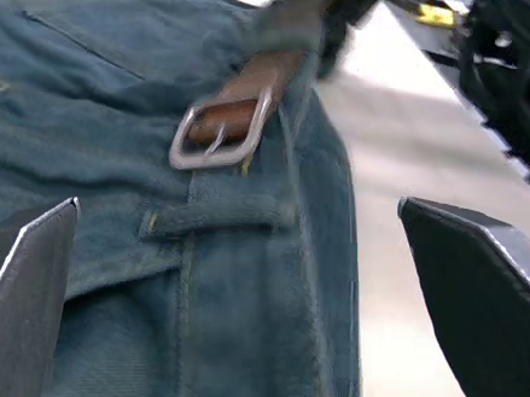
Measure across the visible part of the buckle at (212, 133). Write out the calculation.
Actual size ≈ 4.2 cm
Endpoints: (173, 141), (263, 124)
Apparent size = √((263 − 173)² + (141 − 124)²) = 92 px
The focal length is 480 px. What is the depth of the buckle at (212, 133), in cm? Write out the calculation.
Depth = focal length × actual size ÷ apparent size = 480 × 4.2 ÷ 92 = 21.9 cm
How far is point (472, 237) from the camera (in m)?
0.077
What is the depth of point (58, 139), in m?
0.223
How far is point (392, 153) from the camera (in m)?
0.282
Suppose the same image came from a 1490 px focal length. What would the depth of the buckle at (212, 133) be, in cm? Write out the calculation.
Depth = focal length × actual size ÷ apparent size = 1490 × 4.2 ÷ 92 = 68.0 cm
